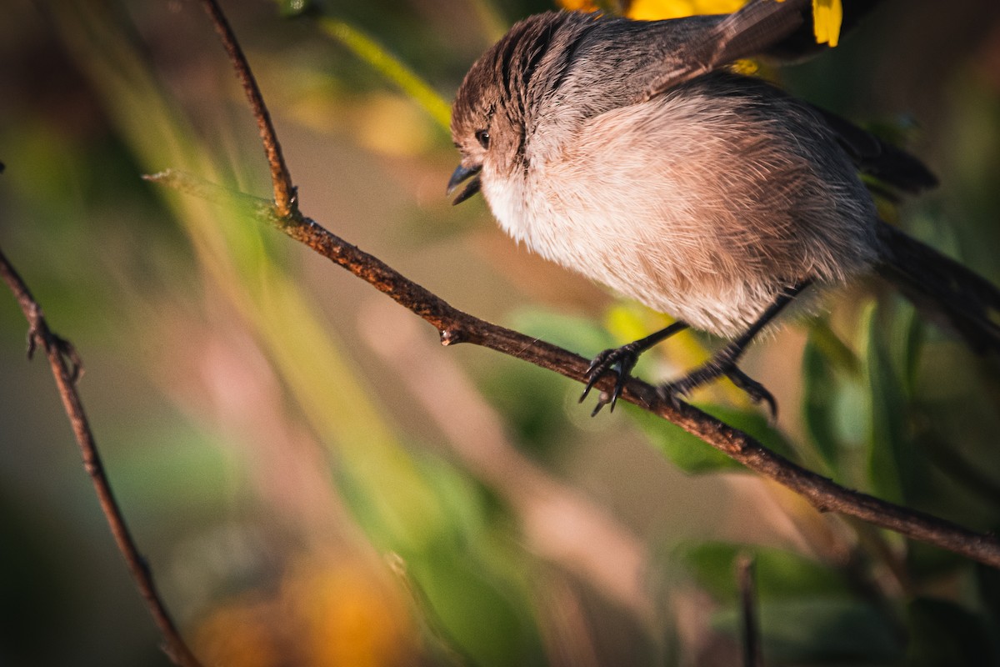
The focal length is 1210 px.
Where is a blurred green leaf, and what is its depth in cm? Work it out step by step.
Pixel: (885, 415)
Opposite edges: (873, 303), (895, 501)
Size in the image = √((895 − 873)² + (501 − 303)²) = 199 px
Real size ≈ 2.6 cm
Depth = focal length × real size / size in the image = 1210 × 2.6 / 199 = 15.8 cm
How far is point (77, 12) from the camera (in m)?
0.211
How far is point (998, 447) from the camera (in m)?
0.193
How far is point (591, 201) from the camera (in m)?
0.166
